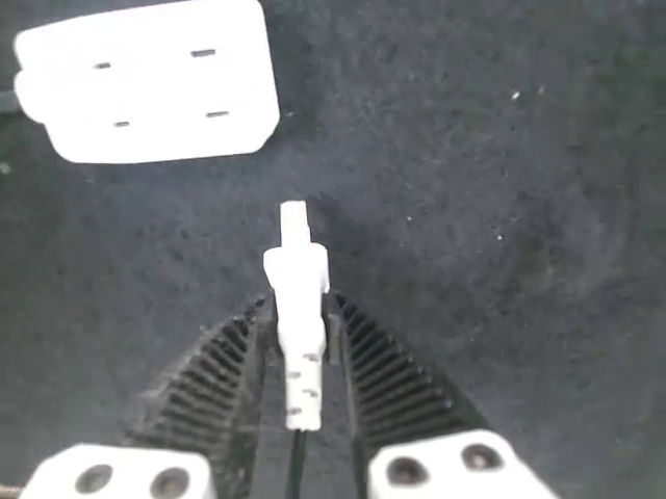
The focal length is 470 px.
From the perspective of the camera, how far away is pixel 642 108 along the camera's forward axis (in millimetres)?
110

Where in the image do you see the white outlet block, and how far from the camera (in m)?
(145, 93), 0.098 m

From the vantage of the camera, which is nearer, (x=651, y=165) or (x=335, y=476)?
(x=651, y=165)

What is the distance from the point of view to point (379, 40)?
0.347 ft

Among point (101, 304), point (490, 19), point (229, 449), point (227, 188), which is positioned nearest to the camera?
point (229, 449)

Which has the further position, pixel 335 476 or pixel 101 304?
pixel 335 476

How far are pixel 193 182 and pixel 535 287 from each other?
0.328ft

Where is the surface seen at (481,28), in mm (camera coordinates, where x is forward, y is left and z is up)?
(104, -34, 47)

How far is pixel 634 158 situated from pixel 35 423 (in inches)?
8.37

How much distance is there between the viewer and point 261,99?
9.8cm

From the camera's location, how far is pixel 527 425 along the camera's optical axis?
163 mm

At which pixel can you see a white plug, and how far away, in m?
(296,273), 0.117 m

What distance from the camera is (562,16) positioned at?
102 mm

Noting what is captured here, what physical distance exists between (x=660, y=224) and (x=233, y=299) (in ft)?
0.393

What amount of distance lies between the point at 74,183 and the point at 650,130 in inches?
5.75

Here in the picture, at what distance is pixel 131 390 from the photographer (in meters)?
0.165

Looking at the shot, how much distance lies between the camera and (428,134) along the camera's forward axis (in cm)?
11.6

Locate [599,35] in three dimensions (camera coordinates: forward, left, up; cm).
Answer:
(10.3, -5.9, 4.5)

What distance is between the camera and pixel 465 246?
0.131 m
